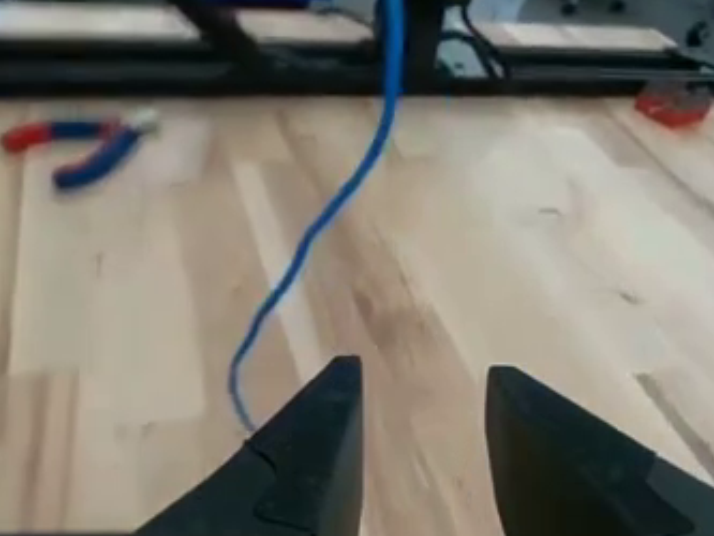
Tell me how far into the scene the point at (x=3, y=164) sits, measured from the camera.
[A] 0.263 m
[B] 0.439 m
[B] 0.439 m

0.4 m: is the point at (x=466, y=487) farther than that from the camera?
[A] No
[B] Yes
[A] No

The point at (x=549, y=455) from the point at (x=562, y=194), distance?
[A] 0.287 m
[B] 0.459 m
[B] 0.459 m

need distance the point at (x=635, y=88) to the point at (x=3, y=164)
[A] 0.079 m
[B] 0.291 m
[C] 0.558 m
[D] 0.152 m
[C] 0.558 m

Say whether the point at (x=562, y=194) sits closer to the lens than the point at (x=142, y=232) does.
[A] No
[B] Yes
[A] No

The point at (x=549, y=455) is how far from the camera?
[A] 0.078 m
[B] 0.113 m
[A] 0.078 m

In three-dimensional space, how far apart are the point at (x=241, y=256) and the point at (x=466, y=487)?
[A] 0.094 m
[B] 0.185 m
[C] 0.048 m
[B] 0.185 m

Which is nearer in depth, the point at (x=241, y=256) or the point at (x=635, y=88)?
[A] the point at (x=635, y=88)
[B] the point at (x=241, y=256)
[B] the point at (x=241, y=256)

